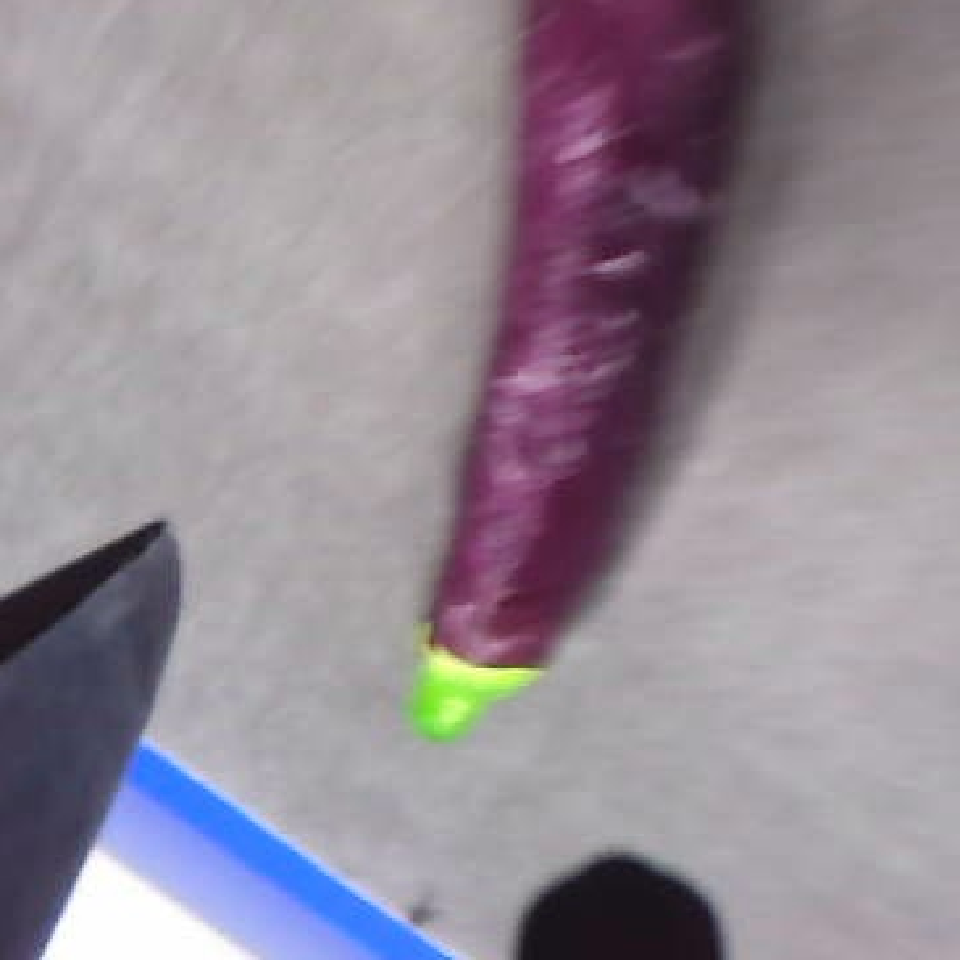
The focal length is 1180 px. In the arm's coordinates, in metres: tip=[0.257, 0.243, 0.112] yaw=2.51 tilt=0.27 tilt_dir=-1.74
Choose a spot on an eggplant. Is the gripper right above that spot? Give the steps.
Eggplant: at (595, 290)
Spot straight below the gripper: (654, 412)
Offset right in the picture ≈ -0.009 m
Offset up in the picture ≈ 0.024 m
Picture right, in the arm's axes = (cos(yaw), sin(yaw)) = (cos(2.51), sin(2.51)) = (-0.807, 0.590)
Picture up, in the arm's axes = (-sin(yaw), cos(yaw)) = (-0.590, -0.807)
Move = offset right · picture right + offset up · picture up = -0.009 · (-0.807, 0.590) + 0.024 · (-0.590, -0.807) = (-0.007, -0.025) m
Goal = tip + move = (0.257, 0.243) + (-0.007, -0.025) = (0.250, 0.218) m
Distance to move = √((-0.007)² + (-0.025)²) = 0.026 m
Lined up (within 0.02 m)? 0.026 ≥ 0.02, so no
